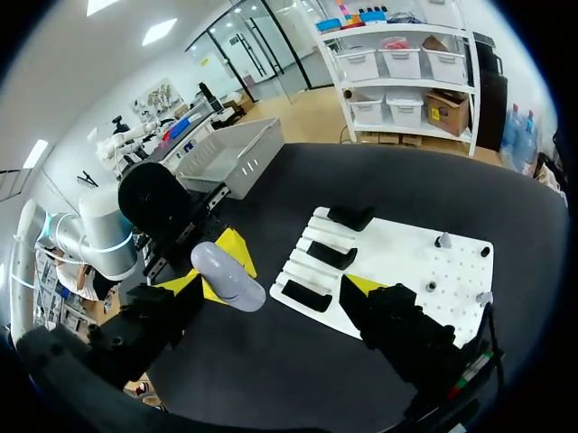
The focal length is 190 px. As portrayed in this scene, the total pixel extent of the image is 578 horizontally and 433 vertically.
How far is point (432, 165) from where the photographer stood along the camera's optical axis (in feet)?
0.831

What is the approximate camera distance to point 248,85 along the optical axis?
3.654 m

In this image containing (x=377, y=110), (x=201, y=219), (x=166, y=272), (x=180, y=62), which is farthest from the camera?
(x=180, y=62)

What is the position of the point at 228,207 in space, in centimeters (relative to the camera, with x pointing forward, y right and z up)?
(43.5, -11.3, 0.8)

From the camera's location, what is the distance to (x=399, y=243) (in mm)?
209

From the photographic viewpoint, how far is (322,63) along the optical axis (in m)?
2.566

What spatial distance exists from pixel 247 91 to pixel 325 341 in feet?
15.421

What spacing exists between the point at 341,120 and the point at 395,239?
2.112 m

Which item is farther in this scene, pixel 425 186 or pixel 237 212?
pixel 237 212

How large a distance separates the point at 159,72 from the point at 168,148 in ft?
11.355

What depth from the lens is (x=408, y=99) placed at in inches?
40.20

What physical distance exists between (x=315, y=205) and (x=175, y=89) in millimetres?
4896

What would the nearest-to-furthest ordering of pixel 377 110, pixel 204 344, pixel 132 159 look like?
pixel 204 344, pixel 377 110, pixel 132 159

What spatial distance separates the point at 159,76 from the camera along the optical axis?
2955 millimetres

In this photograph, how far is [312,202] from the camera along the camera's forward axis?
331 mm

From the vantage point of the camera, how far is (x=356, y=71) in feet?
3.341

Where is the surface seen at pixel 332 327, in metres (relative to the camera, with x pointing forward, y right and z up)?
(0.186, 0.064, -0.138)

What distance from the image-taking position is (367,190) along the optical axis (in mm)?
293

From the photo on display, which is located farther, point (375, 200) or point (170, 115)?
point (170, 115)

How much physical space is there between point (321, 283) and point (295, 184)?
0.695 feet

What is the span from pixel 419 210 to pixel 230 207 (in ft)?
1.237

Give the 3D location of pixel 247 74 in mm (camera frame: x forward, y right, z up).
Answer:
(3395, -656, 2995)
